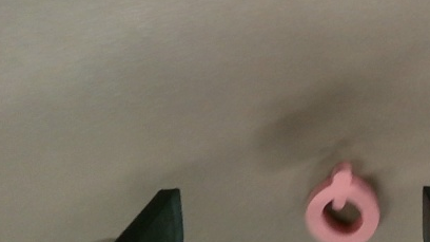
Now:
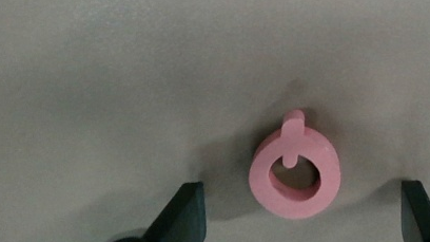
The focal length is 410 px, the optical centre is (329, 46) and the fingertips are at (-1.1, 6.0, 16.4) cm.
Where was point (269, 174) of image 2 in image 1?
[321, 214]
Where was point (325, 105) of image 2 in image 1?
[366, 157]
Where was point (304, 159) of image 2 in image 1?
[350, 201]
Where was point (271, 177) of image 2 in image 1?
[323, 216]
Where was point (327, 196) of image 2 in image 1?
[368, 230]
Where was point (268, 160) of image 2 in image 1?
[321, 202]
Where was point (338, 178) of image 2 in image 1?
[378, 217]
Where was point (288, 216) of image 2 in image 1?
out of view
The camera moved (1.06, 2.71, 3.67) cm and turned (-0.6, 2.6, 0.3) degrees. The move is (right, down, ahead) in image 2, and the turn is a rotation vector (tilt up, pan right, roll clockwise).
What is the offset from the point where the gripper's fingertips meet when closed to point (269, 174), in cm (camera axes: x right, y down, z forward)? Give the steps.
Match in image 1: (321, 214)
Lens distortion: small
Corrected for the turn = (321, 214) rotated by (0.6, -2.6, -0.3) degrees = (303, 209)
Shift in y = 209 − 174 = 35 px
Pixels from centre = 209 − 46 = 163 px
Depth = (focal length × move down − pixels from centre × move ahead) ÷ shift = (410 × 2.71 − 163 × 3.67) ÷ 35 = (1111.1 − 598.21) ÷ 35 = 512.89 ÷ 35 = 14.7 cm
Right of the camera = (x − centre x) × depth ÷ focal length = (269 − 329) × 14.7 ÷ 410 = -2.2 cm
Down from the camera = (y − centre y) × depth ÷ focal length = (174 − 46) × 14.7 ÷ 410 = 4.6 cm
Offset = (right, down, depth) − fingertips = (-2.2, 4.6, 14.7) − (-1.1, 6.0, 16.4) = (-1.1, -1.4, -1.7) cm
Between the fingers? maybe
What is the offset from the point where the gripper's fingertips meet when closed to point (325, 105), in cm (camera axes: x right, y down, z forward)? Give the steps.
Match in image 1: (366, 157)
Lens distortion: small
Corrected for the turn = (366, 157) rotated by (0.6, -2.6, -0.3) degrees = (348, 152)
Shift in y = 152 − 105 = 47 px
Pixels from centre = 152 − 46 = 106 px
Depth = (focal length × move down − pixels from centre × move ahead) ÷ shift = (410 × 2.71 − 106 × 3.67) ÷ 47 = (1111.1 − 389.02) ÷ 47 = 722.08 ÷ 47 = 15.4 cm
Right of the camera = (x − centre x) × depth ÷ focal length = (325 − 329) × 15.4 ÷ 410 = -0.2 cm
Down from the camera = (y − centre y) × depth ÷ focal length = (105 − 46) × 15.4 ÷ 410 = 2.2 cm
Offset = (right, down, depth) − fingertips = (-0.2, 2.2, 15.4) − (-1.1, 6.0, 16.4) = (0.9, -3.8, -1.0) cm
Between the fingers? no
